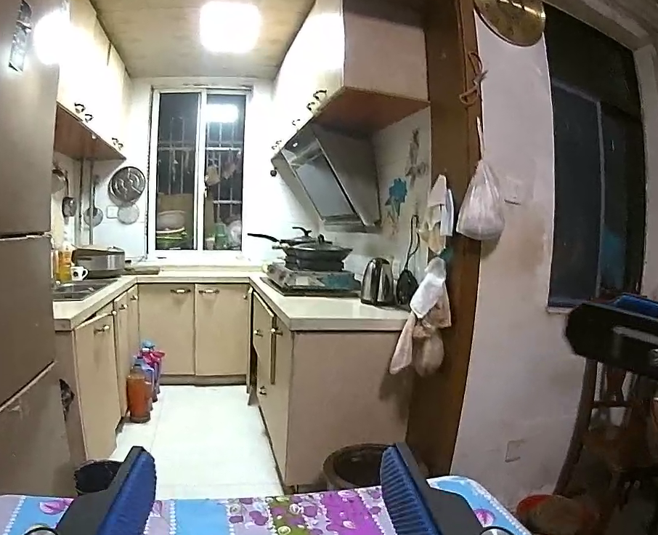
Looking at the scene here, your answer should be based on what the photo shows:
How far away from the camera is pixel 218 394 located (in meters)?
2.849

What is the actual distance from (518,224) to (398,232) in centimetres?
65.8

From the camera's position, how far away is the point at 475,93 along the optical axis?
1412mm

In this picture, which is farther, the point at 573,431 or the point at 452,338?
the point at 573,431

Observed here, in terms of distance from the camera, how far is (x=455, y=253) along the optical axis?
59.04 inches

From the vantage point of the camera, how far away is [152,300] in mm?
2832

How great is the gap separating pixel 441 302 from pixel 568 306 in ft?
1.999

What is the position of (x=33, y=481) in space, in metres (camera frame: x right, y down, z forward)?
(-0.689, 0.488, 0.793)

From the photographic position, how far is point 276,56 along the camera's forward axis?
2866mm

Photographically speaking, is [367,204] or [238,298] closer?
[367,204]

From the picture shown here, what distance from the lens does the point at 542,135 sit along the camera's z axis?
59.64 inches

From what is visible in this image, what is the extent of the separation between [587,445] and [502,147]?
124.7 centimetres

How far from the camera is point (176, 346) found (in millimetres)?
2911

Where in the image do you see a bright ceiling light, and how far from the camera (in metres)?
(229,25), 2.342 metres

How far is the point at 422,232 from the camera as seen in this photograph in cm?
162.8

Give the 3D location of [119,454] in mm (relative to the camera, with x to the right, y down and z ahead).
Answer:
(-1024, 908, 1891)

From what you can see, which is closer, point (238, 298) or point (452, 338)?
point (452, 338)

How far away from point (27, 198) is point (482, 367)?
4.878 feet
